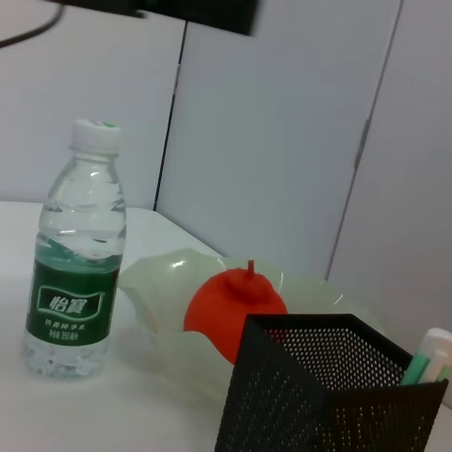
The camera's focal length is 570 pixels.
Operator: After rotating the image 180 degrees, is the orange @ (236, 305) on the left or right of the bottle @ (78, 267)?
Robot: left
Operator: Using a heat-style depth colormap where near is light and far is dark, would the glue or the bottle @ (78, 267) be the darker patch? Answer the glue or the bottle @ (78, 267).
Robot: the bottle
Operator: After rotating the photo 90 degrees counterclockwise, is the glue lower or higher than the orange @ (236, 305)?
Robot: higher
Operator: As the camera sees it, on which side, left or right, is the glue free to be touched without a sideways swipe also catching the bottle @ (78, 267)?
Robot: right
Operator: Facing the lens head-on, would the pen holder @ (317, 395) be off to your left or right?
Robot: left
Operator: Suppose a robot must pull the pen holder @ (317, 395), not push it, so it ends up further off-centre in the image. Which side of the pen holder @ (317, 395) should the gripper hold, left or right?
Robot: right
